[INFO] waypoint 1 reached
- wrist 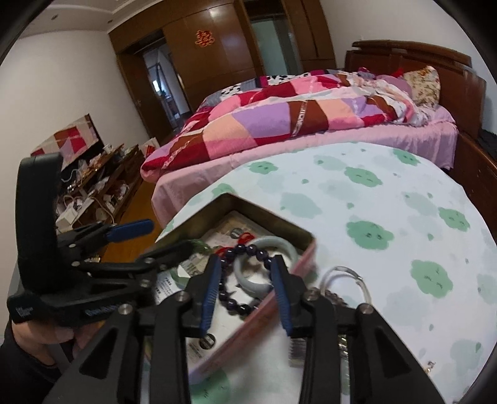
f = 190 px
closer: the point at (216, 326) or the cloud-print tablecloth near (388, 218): The point at (216, 326).
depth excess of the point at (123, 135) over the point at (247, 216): 197.7 cm.
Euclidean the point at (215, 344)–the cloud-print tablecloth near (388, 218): 26.4 cm.
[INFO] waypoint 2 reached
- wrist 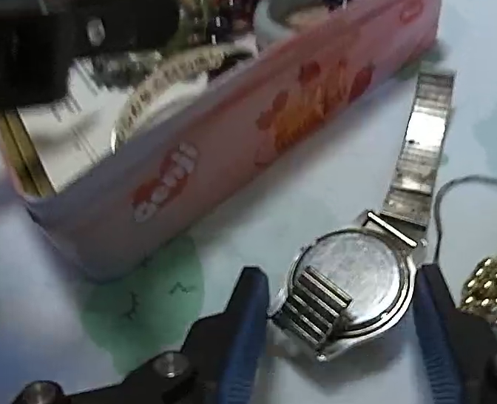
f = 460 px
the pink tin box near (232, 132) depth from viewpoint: 14.9 cm.
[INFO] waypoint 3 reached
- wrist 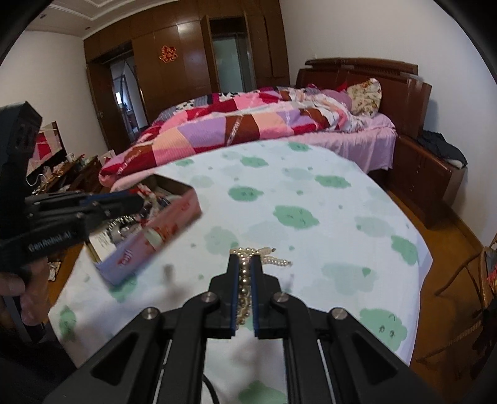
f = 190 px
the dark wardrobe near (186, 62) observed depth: 234.3 cm.
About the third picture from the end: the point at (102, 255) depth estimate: 126.5 cm.
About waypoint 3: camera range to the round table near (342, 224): 25.0 cm.
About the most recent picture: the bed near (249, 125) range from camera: 94.4 cm.
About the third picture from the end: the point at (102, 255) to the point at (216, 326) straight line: 160.7 cm.
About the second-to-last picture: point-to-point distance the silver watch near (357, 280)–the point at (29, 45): 9.9 cm.
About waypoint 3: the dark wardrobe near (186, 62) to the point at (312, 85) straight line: 207.1 cm.
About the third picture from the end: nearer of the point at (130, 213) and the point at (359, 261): The point at (359, 261).
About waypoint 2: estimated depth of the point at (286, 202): 16.4 cm.
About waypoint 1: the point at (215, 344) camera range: 15.7 cm.
